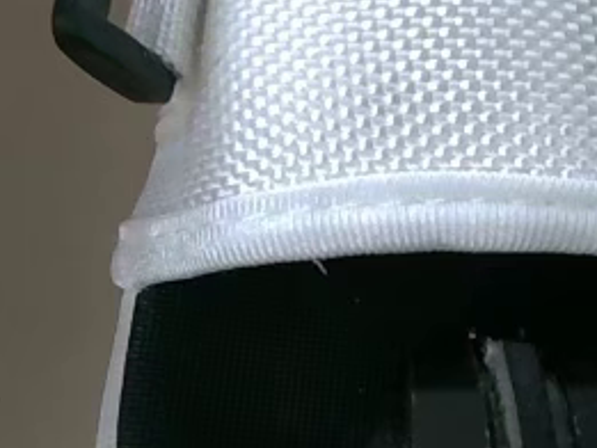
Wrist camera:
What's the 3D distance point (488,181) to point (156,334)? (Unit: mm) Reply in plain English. In the real scene, point (488,181) and point (156,334) are separated by 44 millimetres, point to point.
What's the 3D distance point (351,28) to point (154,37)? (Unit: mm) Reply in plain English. In the real scene, point (351,28) and point (154,37) are separated by 20 millimetres, point to point.
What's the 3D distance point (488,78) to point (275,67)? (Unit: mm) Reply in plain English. In the real scene, point (488,78) and point (275,67) are separated by 20 millimetres, point to point.
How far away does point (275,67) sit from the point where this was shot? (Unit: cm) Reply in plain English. Measured from the camera, point (275,67) is 8.7 centimetres away.
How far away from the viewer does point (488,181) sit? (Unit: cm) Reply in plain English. The depth of point (488,181) is 7.6 centimetres.
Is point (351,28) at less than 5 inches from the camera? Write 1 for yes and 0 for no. 1
